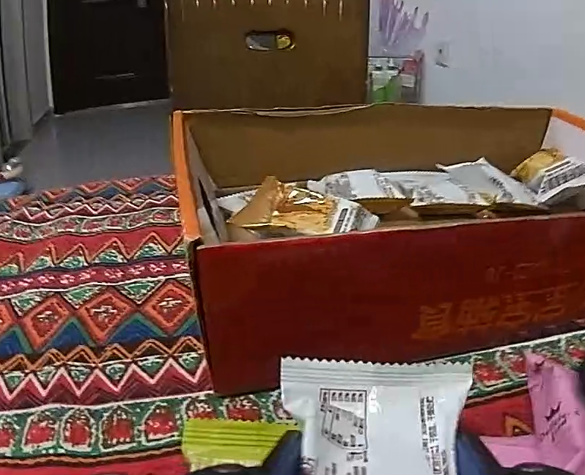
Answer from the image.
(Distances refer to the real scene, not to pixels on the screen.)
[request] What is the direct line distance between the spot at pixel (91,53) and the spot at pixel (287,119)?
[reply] approx. 4.233 meters
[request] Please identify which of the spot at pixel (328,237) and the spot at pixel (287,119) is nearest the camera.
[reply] the spot at pixel (328,237)
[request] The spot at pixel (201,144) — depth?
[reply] approx. 0.388 meters
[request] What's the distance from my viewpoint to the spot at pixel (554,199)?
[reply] approx. 0.394 meters
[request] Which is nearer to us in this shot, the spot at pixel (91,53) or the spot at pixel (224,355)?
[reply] the spot at pixel (224,355)
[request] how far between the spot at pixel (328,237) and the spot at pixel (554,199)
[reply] approx. 0.279 meters
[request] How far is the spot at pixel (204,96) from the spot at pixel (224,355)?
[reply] approx. 0.835 meters
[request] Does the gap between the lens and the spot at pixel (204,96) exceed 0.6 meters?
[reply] yes
